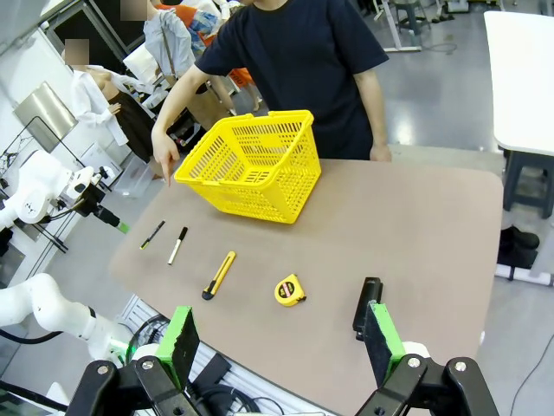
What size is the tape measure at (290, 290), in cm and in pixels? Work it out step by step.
Real size ≈ 6.0 cm
Edges: (275, 297), (300, 286)
Size in pixels = √((300 - 275)² + (297 - 286)²) = 27 px
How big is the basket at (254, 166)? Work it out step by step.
Real size ≈ 39.9 cm
Edges: (175, 174), (320, 165)
Size in pixels = √((320 - 175)² + (174 - 165)²) = 145 px
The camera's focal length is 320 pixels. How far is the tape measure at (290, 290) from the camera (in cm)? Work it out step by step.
Depth = focal length · real size / size in pixels = 320 · 6.0 / 27 = 71.1 cm
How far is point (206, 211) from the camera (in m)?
1.002
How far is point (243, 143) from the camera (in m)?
0.948
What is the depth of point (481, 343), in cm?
110.0
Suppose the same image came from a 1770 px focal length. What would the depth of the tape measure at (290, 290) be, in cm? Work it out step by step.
Depth = focal length · real size / size in pixels = 1770 · 6.0 / 27 = 393.3 cm
